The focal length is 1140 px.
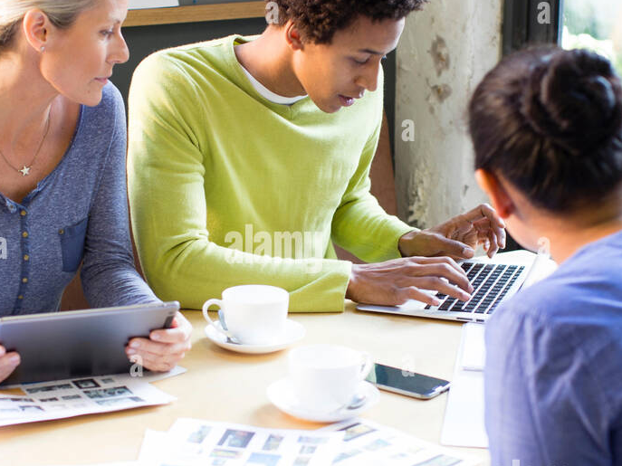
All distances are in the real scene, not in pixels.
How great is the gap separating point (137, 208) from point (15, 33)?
15.5 inches

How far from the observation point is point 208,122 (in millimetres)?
2223

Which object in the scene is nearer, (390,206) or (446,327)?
(446,327)

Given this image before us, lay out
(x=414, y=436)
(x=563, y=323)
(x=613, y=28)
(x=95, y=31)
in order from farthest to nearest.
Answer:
(x=613, y=28), (x=95, y=31), (x=414, y=436), (x=563, y=323)

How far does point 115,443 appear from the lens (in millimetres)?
1519

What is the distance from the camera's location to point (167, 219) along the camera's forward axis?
2.11m

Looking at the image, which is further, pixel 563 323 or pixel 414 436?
pixel 414 436

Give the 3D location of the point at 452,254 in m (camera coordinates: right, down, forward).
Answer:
(0.28, 0.04, 2.29)

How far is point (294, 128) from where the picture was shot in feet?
7.68

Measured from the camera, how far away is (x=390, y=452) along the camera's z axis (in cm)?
152

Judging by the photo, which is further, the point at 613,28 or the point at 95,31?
the point at 613,28

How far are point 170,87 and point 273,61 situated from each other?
232 mm

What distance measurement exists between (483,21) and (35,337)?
198cm

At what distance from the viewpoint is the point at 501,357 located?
1242 millimetres

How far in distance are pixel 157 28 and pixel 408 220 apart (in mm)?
936

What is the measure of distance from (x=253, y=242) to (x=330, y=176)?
22 cm

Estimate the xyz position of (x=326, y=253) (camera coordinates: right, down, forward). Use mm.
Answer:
(34, 47, 2546)

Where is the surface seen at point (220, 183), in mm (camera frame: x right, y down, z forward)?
(-181, -99, 2281)

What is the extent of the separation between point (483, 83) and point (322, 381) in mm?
486

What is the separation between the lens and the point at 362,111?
2500 millimetres

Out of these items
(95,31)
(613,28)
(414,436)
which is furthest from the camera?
(613,28)

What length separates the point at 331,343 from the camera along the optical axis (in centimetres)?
192

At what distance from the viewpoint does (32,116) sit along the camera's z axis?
2035 millimetres
